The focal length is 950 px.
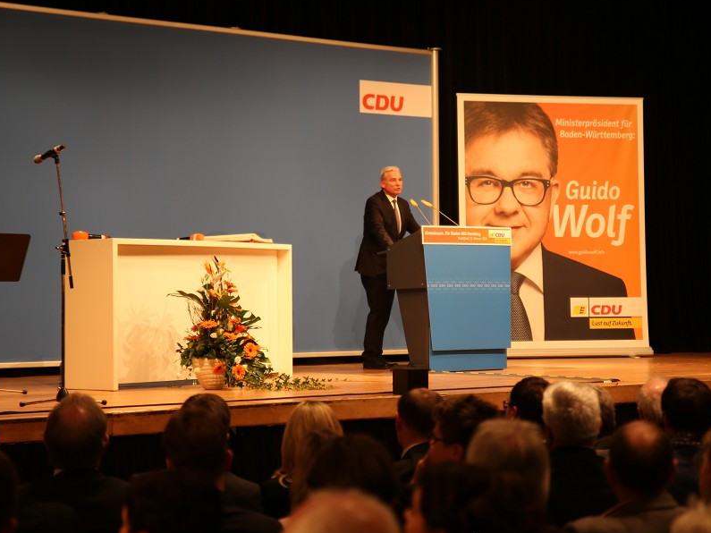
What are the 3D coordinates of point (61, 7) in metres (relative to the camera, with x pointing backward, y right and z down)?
(-7.36, -2.28, -2.00)

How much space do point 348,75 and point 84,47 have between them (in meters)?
2.28

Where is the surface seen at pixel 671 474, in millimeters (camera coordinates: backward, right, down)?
(-2323, 778, 513)

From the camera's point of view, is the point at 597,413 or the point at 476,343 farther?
the point at 476,343

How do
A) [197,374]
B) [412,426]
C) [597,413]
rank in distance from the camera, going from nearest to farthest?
1. [597,413]
2. [412,426]
3. [197,374]

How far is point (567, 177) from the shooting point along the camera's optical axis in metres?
8.77

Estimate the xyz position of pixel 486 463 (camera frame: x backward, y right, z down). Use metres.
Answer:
(-2.14, 0.30, 0.45)

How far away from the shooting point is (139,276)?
5630 mm

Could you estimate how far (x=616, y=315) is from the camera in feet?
28.6

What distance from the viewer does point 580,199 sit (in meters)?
8.78

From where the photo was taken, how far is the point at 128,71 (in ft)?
24.6

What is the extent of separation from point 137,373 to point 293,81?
11.3ft

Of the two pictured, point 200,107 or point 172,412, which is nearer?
point 172,412

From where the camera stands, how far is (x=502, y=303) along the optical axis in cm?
668

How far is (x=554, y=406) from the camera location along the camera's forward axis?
291 centimetres

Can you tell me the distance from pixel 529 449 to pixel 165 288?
396cm

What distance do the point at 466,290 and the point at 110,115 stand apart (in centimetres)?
311

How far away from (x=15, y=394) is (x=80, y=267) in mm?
825

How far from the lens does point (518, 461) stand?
210 cm

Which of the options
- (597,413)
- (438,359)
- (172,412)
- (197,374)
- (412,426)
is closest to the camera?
(597,413)

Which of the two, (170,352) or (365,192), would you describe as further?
(365,192)

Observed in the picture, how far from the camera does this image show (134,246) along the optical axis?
18.5ft

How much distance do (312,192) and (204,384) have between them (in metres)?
2.99
